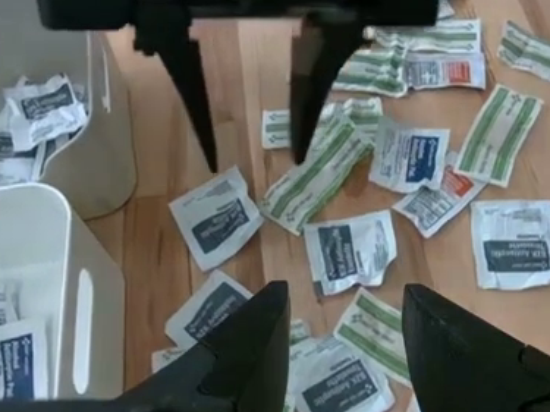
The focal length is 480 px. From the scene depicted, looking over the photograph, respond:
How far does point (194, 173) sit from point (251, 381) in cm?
27.1

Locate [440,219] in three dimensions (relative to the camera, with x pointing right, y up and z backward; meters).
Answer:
(0.102, -0.008, -0.286)

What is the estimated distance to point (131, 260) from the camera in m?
0.302

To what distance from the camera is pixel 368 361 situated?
25.3 centimetres

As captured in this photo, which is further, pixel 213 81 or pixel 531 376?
pixel 213 81

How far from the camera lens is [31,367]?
0.268m

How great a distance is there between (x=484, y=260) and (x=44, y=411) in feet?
0.907

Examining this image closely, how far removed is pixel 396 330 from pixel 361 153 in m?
0.118

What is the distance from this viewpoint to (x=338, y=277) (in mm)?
276

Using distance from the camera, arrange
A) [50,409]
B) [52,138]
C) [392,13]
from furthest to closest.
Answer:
[52,138]
[392,13]
[50,409]

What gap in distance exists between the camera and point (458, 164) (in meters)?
0.301

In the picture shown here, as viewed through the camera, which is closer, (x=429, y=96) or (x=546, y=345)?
(x=546, y=345)

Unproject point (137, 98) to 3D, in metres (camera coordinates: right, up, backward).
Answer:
(-0.101, 0.078, -0.362)

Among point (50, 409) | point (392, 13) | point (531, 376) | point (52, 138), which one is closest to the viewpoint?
point (50, 409)

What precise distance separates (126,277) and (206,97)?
0.125m

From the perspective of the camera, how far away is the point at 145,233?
1.014 feet

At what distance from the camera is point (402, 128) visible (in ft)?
1.042

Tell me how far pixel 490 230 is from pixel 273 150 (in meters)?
0.149

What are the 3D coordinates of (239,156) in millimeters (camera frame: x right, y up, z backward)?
(-23, 33, -328)

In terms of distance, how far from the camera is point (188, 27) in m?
0.225

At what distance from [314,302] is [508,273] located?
4.51 inches

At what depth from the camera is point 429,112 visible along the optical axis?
12.79 inches
